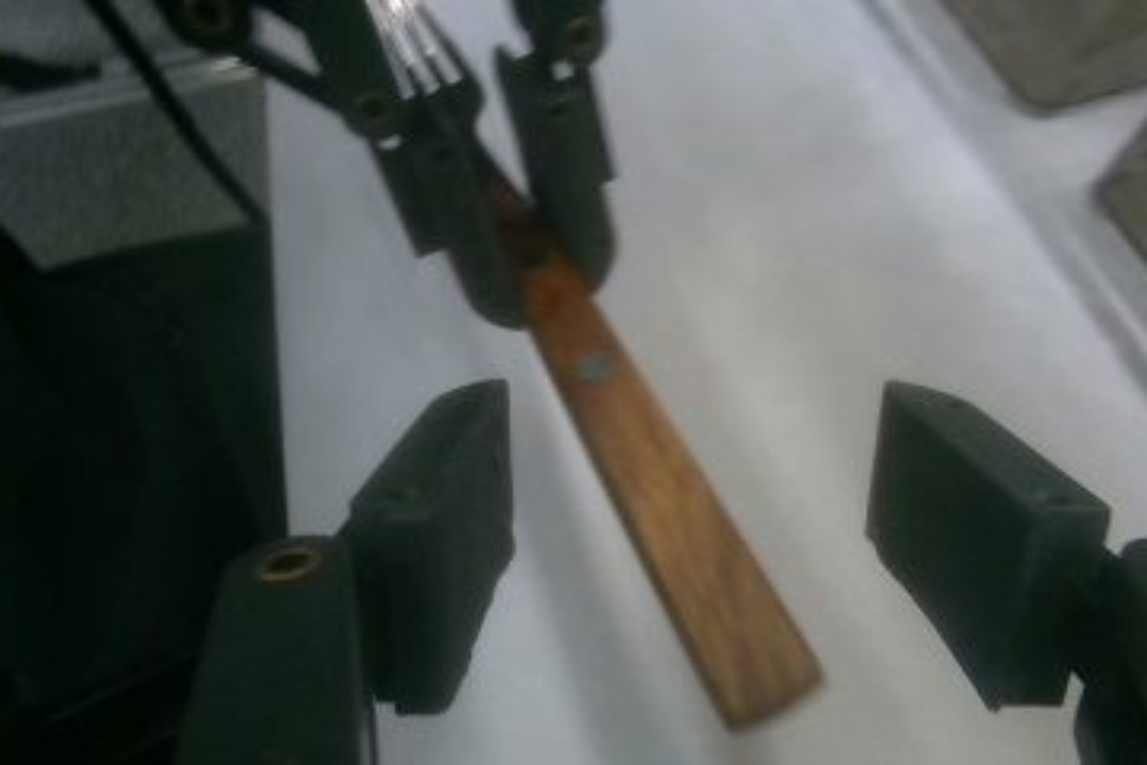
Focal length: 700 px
Edge to edge, how wide is the wooden handle? Give it in m.
0.013 meters.
What is the real-world size of the wooden handle at its longest?
A) 0.153 meters
B) 0.084 meters
B) 0.084 meters
I want to know how far the wooden handle is from the camera.
A) 0.029 meters
B) 0.176 meters
C) 0.053 meters
D) 0.096 meters
D) 0.096 meters
